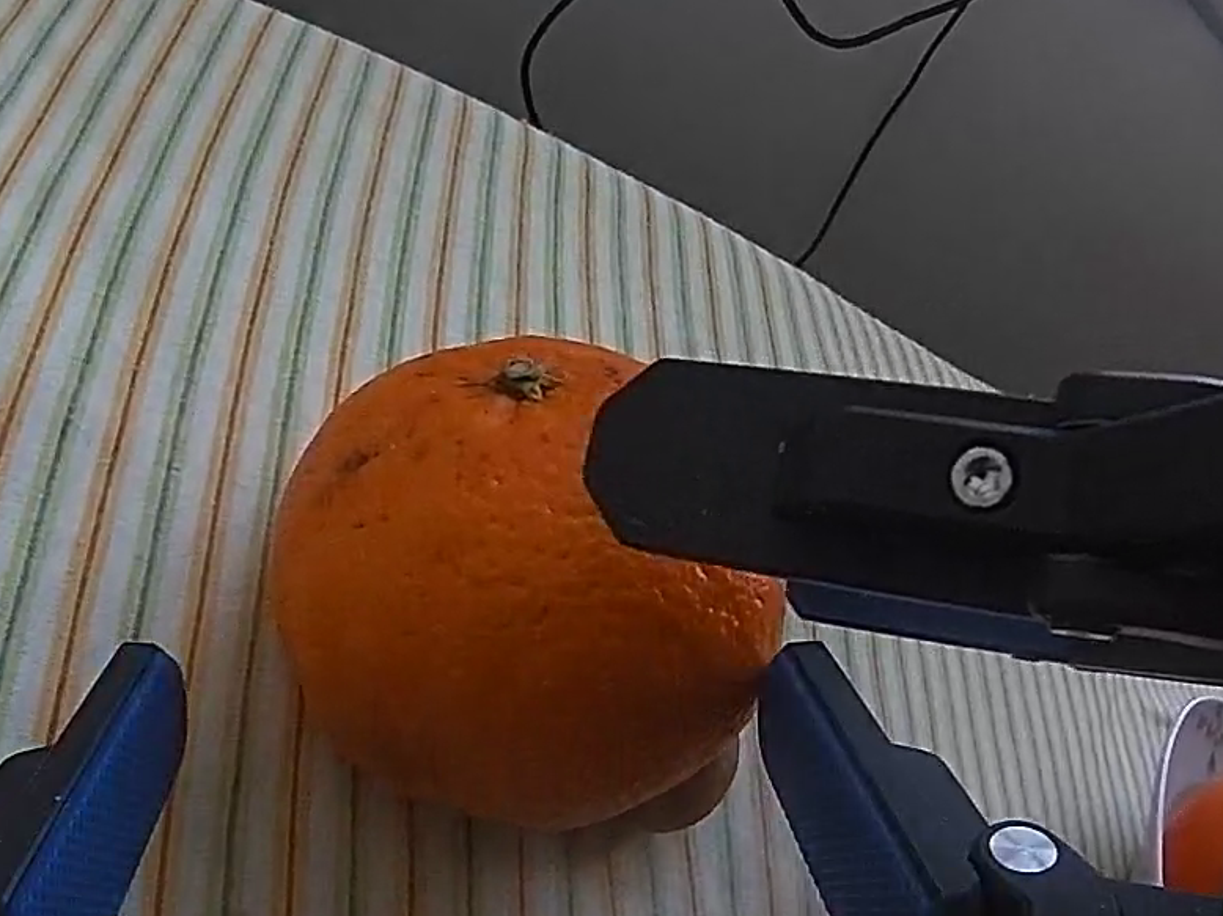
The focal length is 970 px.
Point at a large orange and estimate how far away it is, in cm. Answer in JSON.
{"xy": [488, 652], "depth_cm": 10.5}
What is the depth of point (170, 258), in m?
0.168
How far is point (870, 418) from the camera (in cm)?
7.6
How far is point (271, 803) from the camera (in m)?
0.123
